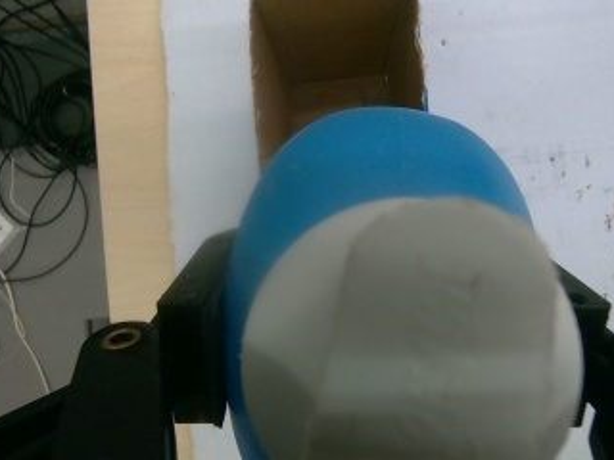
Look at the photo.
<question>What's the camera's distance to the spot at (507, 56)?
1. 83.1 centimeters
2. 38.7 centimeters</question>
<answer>2</answer>
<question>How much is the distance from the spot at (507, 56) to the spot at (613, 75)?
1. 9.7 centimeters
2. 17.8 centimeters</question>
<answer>1</answer>
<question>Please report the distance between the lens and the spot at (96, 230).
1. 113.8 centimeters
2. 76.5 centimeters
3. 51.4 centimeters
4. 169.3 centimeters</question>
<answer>1</answer>
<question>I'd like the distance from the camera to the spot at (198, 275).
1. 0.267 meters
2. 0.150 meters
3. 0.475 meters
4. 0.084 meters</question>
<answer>4</answer>
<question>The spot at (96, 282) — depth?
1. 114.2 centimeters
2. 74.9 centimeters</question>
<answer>1</answer>
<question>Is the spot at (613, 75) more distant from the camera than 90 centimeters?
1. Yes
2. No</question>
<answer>2</answer>
